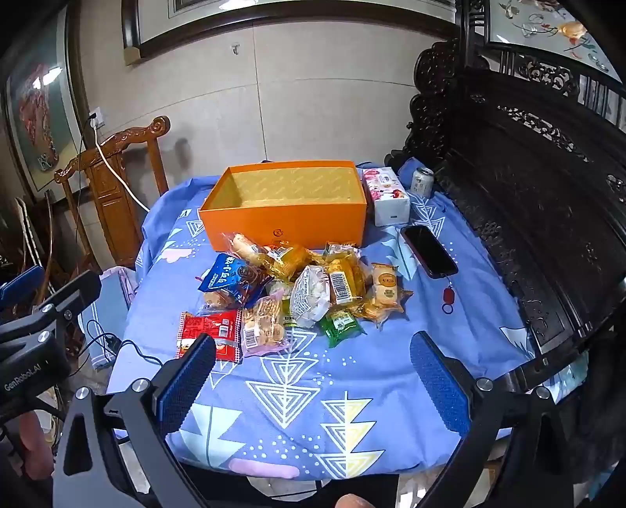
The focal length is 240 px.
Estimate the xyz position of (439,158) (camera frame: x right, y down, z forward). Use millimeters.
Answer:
(395, -338, 632)

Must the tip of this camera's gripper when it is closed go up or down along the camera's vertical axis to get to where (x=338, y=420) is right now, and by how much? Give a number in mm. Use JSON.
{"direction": "down", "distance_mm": 178}

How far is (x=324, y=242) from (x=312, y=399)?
31.2cm

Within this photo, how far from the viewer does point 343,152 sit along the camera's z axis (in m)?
0.728

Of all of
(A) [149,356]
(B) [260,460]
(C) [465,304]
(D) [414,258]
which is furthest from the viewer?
(D) [414,258]

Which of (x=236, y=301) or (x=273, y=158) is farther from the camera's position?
(x=273, y=158)

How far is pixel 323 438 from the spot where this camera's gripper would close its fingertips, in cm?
24.2

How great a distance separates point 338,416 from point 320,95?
0.776 metres

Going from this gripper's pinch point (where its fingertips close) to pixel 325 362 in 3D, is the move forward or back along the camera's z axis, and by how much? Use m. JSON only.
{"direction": "forward", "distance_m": 0.216}

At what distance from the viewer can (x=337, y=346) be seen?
36.6 centimetres

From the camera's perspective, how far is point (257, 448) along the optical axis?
0.836ft

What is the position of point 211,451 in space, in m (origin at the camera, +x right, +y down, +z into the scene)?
(-0.147, 0.266, 0.246)

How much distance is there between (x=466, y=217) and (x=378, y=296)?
35.3cm

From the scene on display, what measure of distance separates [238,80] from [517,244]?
0.838 m

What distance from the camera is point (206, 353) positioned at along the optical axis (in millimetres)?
95

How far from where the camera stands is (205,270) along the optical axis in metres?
0.492

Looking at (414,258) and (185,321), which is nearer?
(185,321)

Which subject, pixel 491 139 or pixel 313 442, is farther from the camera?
pixel 491 139

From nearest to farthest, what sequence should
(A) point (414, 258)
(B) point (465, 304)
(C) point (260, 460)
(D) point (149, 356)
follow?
1. (C) point (260, 460)
2. (D) point (149, 356)
3. (B) point (465, 304)
4. (A) point (414, 258)

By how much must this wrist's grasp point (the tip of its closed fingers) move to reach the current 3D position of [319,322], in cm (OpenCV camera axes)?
(0.7, 5.5, 25.7)

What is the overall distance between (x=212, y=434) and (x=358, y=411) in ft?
0.707

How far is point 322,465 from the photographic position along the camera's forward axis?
240 mm

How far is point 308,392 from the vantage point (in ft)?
1.023

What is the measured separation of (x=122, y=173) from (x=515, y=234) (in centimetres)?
111.6

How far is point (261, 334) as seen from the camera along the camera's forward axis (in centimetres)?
35.1

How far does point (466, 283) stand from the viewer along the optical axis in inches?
17.11

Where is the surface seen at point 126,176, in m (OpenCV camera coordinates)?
(-0.635, -0.305, 0.588)
